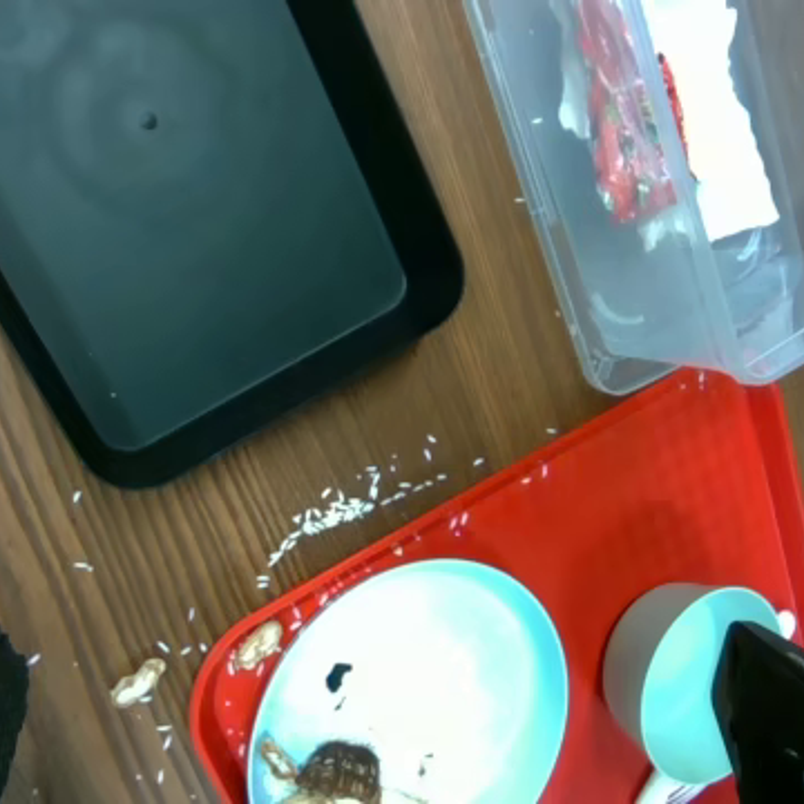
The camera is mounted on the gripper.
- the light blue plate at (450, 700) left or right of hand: right
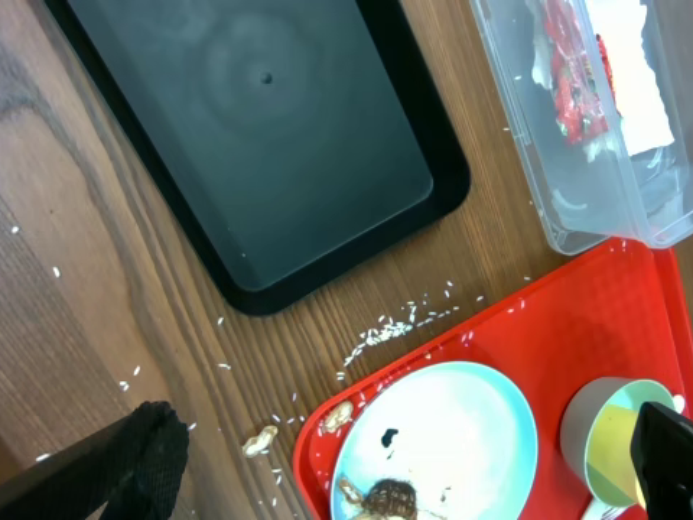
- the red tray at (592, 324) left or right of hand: right
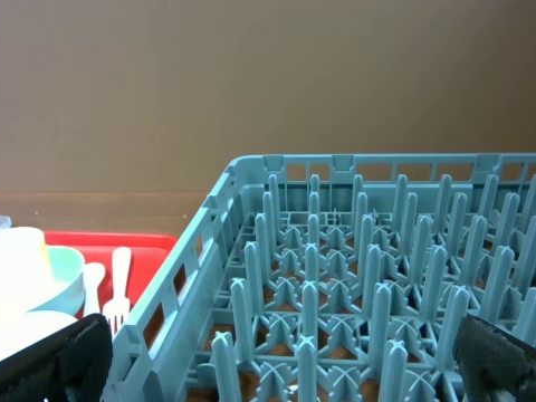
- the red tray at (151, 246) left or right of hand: left
